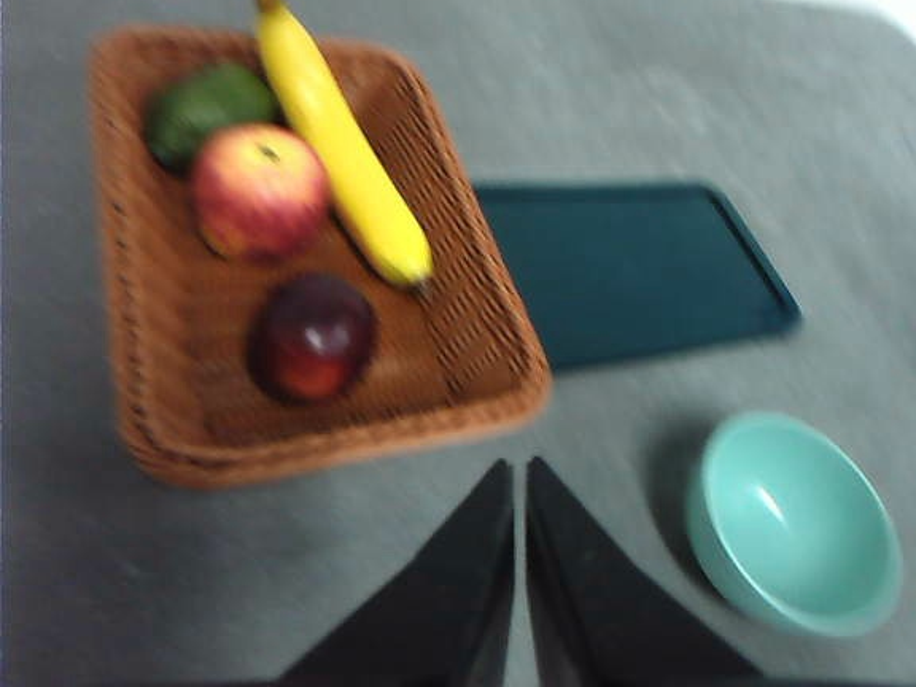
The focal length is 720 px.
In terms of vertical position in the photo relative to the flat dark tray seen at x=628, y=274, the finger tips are further down.
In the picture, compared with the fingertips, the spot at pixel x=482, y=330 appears higher.
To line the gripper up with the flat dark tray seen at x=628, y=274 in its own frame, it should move 8 centimetres right and 9 centimetres down.
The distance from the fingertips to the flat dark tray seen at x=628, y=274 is 42 centimetres.
